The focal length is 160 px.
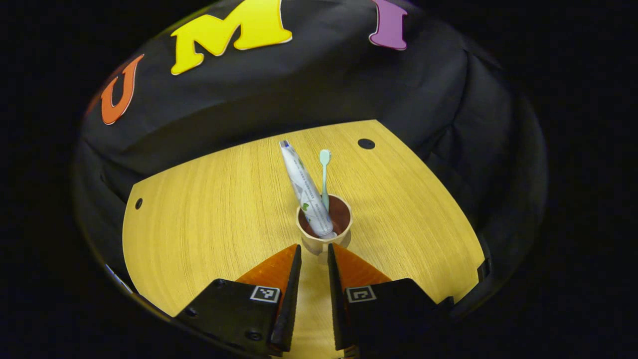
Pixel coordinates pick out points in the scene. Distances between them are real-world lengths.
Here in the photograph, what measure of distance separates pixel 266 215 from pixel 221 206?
0.161 meters

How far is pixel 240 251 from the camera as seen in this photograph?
33.1cm

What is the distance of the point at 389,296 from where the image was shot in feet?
0.190

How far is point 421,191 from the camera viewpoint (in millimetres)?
372

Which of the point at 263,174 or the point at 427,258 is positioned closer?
the point at 427,258

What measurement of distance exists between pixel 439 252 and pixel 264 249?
425 millimetres

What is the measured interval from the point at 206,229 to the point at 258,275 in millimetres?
401

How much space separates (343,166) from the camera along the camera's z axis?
438 mm

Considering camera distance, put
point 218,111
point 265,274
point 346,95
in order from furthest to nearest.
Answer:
point 346,95 > point 218,111 > point 265,274

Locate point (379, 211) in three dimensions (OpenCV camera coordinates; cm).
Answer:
(14.7, 7.5, 35.2)

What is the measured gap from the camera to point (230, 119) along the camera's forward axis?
421 mm

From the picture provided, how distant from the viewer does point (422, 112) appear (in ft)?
1.698

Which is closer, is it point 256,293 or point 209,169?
point 256,293

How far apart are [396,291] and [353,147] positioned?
18.47 inches

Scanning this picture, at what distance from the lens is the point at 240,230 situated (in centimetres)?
36.1

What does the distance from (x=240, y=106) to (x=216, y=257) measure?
0.497 metres

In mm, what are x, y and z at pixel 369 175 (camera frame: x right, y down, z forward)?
(142, -26, 416)

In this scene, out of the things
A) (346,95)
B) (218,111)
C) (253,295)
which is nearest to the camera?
(253,295)

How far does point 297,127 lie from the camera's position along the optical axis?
0.529 m

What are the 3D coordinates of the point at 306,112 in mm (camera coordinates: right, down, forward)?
(-38, -275, 493)

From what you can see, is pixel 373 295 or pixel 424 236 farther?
pixel 424 236

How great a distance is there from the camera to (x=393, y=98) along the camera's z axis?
49.5 centimetres

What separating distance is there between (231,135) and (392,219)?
22.29 inches
